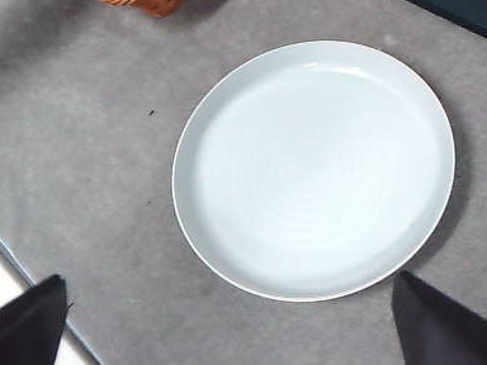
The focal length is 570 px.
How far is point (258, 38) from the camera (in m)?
0.452
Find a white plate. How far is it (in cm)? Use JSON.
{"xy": [312, 169], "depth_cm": 38.4}
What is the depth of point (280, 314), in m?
0.355
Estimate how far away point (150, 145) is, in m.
0.442
